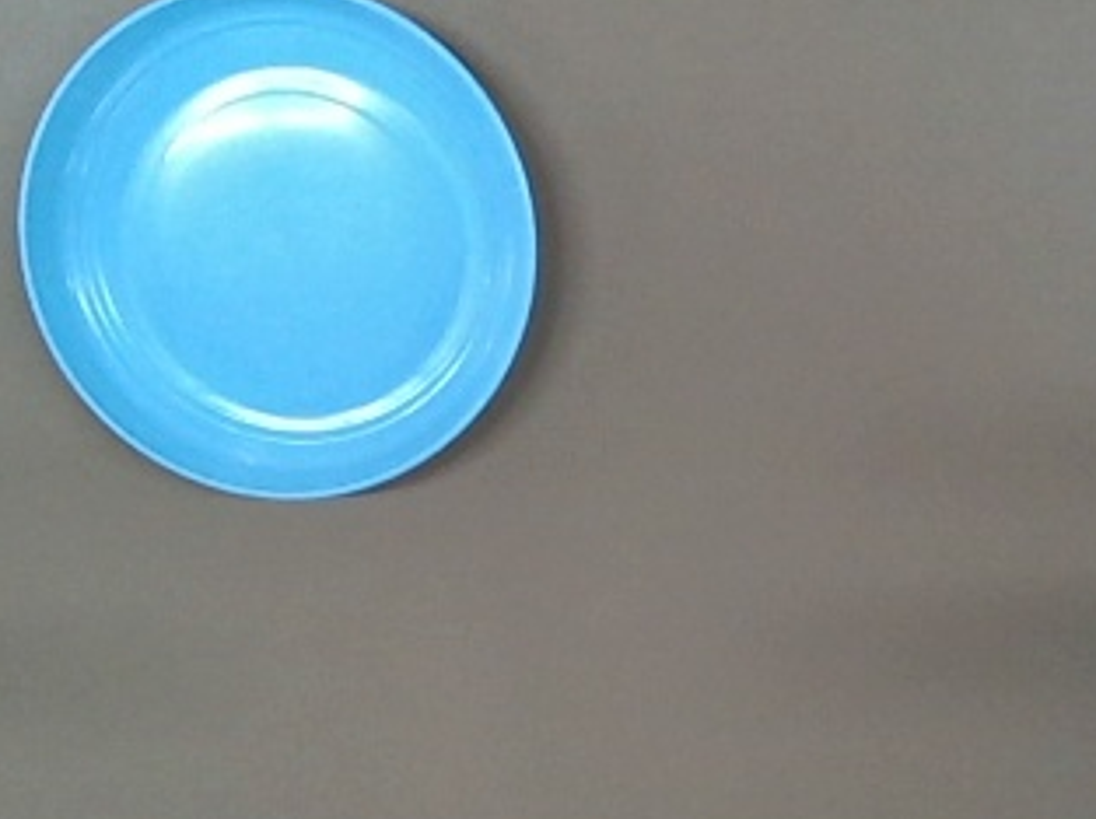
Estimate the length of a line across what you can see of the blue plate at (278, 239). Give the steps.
Real size ~ 20.1 cm
Edge pixels: (19, 238), (537, 238)
Size in pixels = 537 - 19 = 518 px
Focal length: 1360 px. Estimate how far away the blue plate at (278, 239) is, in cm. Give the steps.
Distance = focal length * real size / size in pixels = 1360 * 20.1 / 518 = 52.8 cm
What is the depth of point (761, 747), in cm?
58.2
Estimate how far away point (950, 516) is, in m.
0.560
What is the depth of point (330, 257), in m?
0.537
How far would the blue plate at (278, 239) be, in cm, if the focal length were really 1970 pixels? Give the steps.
Distance = focal length * real size / size in pixels = 1970 * 20.1 / 518 = 76.4 cm
